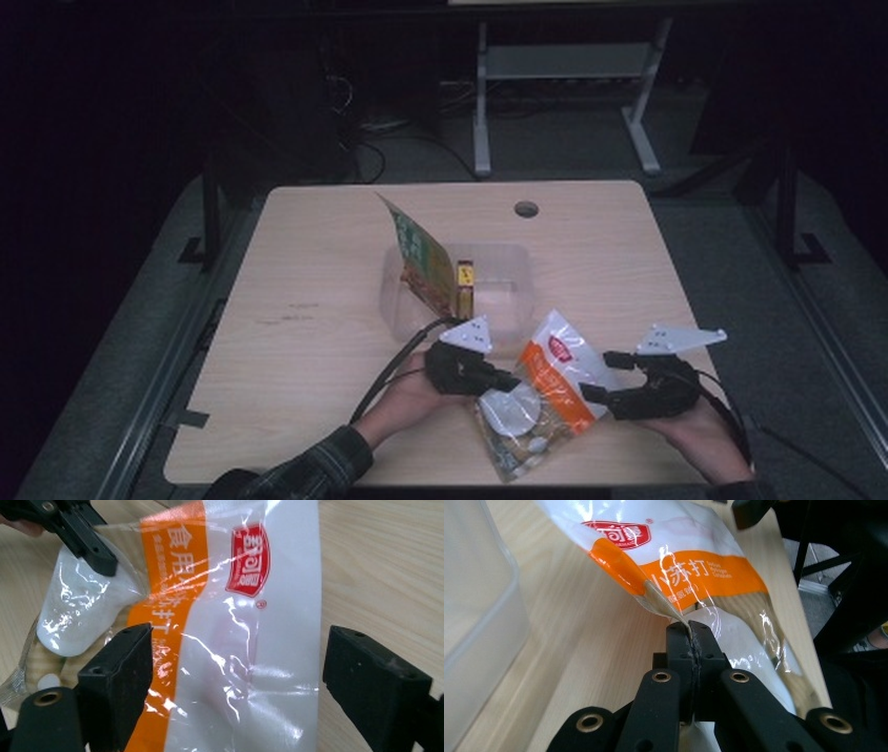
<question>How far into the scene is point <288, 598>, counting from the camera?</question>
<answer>~12.3 centimetres.</answer>
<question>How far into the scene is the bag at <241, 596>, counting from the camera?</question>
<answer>~12.8 centimetres.</answer>
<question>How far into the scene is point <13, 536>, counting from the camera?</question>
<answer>~30.6 centimetres.</answer>
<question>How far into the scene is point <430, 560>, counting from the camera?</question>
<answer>~19.4 centimetres.</answer>
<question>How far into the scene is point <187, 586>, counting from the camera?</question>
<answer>~14.6 centimetres.</answer>
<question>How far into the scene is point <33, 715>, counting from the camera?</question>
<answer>~5.4 centimetres.</answer>
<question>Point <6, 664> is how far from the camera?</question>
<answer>~20.0 centimetres.</answer>
